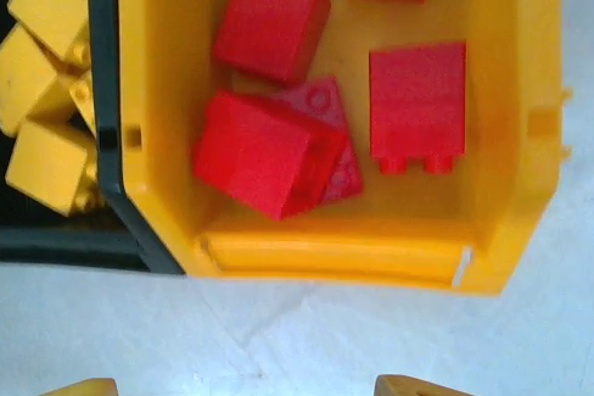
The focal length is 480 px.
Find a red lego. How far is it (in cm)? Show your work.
Location: (416, 82)
Edge pixels: (418, 48), (418, 159)
Size in the image = 159 - 48 = 111 px
Physical size ≈ 3.8 cm
Depth = focal length · physical size / size in the image = 480 · 3.8 / 111 = 16.4 cm
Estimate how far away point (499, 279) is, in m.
0.157
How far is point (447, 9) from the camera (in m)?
0.185
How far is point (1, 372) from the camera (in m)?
0.288
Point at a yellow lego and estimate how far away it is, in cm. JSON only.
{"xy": [18, 84], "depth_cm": 21.6}
